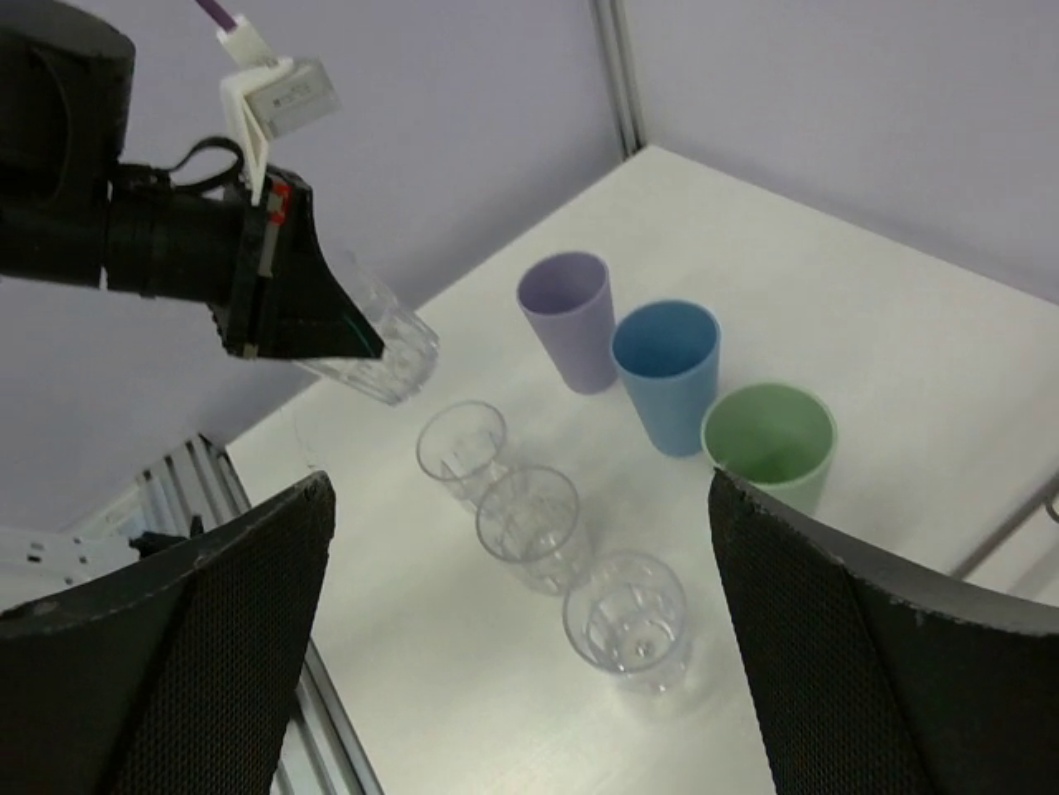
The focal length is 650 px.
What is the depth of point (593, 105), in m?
0.892
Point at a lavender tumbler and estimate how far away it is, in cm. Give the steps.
Pixel: (565, 293)
Edges: (558, 253), (577, 391)
Apparent size = √((577 − 558)² + (391 − 253)²) = 139 px
True size ≈ 13.8 cm
Distance = focal length × true size ÷ apparent size = 650 × 13.8 ÷ 139 = 64.5 cm
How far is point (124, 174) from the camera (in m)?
0.298
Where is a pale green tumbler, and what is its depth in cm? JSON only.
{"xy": [770, 434], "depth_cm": 48.6}
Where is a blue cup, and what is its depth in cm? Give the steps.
Pixel: (667, 343)
Edges: (659, 448), (668, 300)
Apparent size = √((668 − 659)² + (448 − 300)²) = 148 px
True size ≈ 13.4 cm
Distance = focal length × true size ÷ apparent size = 650 × 13.4 ÷ 148 = 58.9 cm
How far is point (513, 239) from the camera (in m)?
0.940
